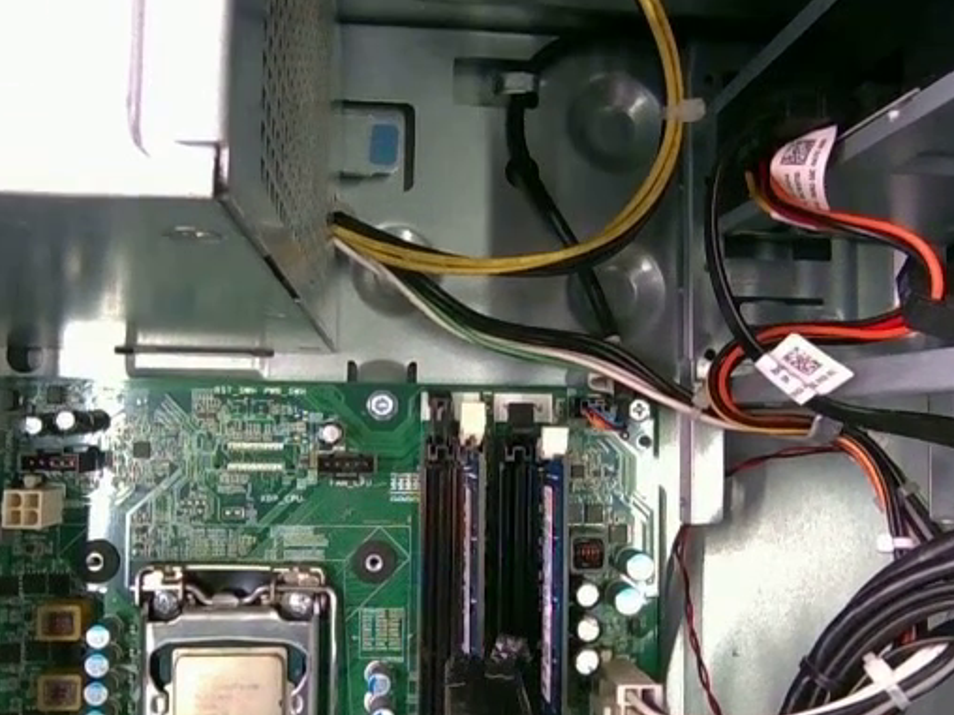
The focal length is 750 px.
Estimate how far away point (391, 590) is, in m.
0.208
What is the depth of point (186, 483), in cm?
20.5
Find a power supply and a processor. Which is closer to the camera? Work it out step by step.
Power supply: pixel (25, 68), depth ≈ 6.5 cm
Processor: pixel (222, 697), depth ≈ 19.7 cm
Comparison: 6.5 < 19.7
Closer to the camera: power supply
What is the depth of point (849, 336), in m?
0.161
